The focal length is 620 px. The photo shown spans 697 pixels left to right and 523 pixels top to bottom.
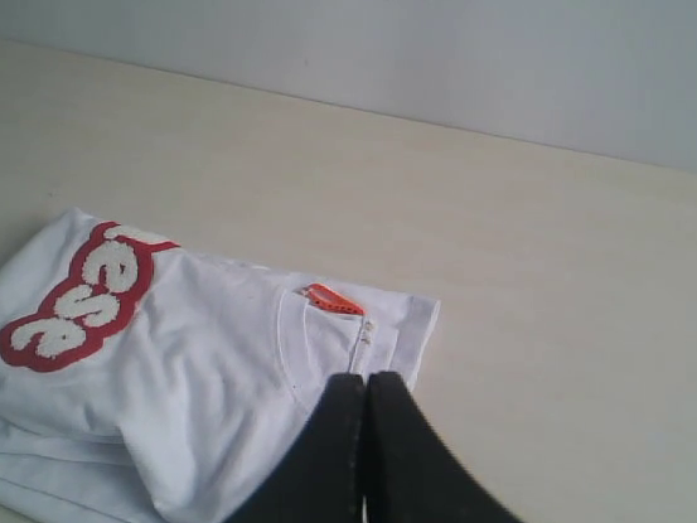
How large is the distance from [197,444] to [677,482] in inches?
11.46

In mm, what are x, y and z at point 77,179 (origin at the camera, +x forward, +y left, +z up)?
(596, 256, 78)

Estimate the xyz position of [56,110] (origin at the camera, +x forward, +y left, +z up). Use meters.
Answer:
(0.679, 0.315, 0.163)

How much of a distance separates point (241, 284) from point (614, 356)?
0.273m

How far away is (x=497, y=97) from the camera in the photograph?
0.568 metres

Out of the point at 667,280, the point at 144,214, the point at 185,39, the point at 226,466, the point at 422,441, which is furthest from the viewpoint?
the point at 185,39

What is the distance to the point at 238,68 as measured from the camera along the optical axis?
0.671m

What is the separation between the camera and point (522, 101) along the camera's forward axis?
22.05 inches

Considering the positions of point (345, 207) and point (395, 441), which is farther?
point (345, 207)

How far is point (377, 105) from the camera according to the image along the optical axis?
0.632 metres

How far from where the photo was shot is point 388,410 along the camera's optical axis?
99mm

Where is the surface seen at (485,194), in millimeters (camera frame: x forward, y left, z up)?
(551, -123, 60)

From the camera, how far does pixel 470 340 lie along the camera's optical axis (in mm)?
445

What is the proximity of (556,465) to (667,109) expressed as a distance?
314mm

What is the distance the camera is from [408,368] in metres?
0.428

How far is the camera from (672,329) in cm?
44.3

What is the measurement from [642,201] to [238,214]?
1.151 ft

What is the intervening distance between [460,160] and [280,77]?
216 mm

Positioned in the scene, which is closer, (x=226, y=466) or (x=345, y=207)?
(x=226, y=466)

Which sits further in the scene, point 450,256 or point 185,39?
point 185,39

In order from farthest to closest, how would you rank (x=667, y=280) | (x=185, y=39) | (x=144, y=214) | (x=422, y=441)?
(x=185, y=39), (x=144, y=214), (x=667, y=280), (x=422, y=441)

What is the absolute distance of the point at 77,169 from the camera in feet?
1.990

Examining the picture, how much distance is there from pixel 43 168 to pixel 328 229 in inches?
11.66
